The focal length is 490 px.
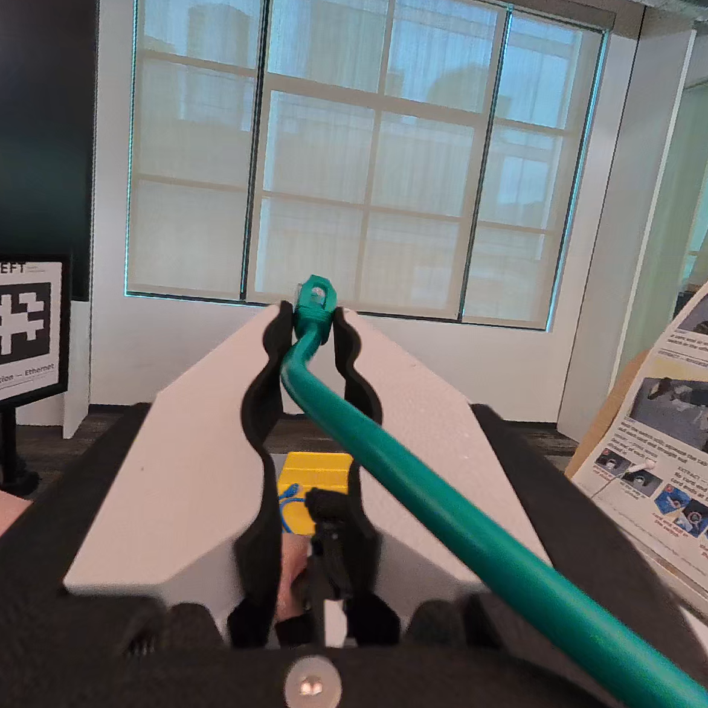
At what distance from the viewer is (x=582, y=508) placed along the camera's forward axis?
3.05 inches

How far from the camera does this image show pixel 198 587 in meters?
0.07

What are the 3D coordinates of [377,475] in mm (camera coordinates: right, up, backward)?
(3, -19, -78)

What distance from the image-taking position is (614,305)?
11.253 feet

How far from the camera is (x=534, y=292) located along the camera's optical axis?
3671 mm

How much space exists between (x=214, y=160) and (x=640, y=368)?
9.293ft

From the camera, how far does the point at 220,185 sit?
2.93 meters

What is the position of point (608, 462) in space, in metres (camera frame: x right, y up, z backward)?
(0.302, -0.128, -0.614)

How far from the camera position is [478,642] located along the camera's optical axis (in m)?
0.06

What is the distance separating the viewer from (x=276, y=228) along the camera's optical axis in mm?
3078

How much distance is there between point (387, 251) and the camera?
331.4 centimetres

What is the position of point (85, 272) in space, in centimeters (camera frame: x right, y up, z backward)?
(-84.0, 25.7, -144.2)

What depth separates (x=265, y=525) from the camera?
72 millimetres
